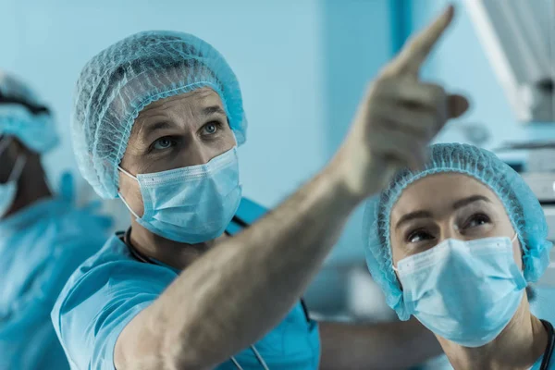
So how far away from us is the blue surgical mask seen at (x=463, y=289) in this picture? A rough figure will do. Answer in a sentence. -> The camera depth at the blue surgical mask seen at (x=463, y=289) is 1.2 m.
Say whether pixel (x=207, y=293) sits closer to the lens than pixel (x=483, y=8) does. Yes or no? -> yes
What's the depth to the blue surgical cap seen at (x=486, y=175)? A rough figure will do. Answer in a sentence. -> In this image, the depth of the blue surgical cap seen at (x=486, y=175) is roughly 1.2 m.
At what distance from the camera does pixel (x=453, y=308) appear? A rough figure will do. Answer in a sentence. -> Seen from the camera, pixel (x=453, y=308) lies at a depth of 1.2 m.
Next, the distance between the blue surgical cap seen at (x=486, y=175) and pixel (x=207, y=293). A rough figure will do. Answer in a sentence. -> The actual distance between the blue surgical cap seen at (x=486, y=175) and pixel (x=207, y=293) is close to 0.4 m.
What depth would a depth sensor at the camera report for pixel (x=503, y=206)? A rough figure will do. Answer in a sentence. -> The camera depth at pixel (x=503, y=206) is 1.2 m.
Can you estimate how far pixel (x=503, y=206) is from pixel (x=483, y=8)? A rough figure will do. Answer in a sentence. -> In the real scene, pixel (x=483, y=8) and pixel (x=503, y=206) are separated by 0.4 m, point to point.
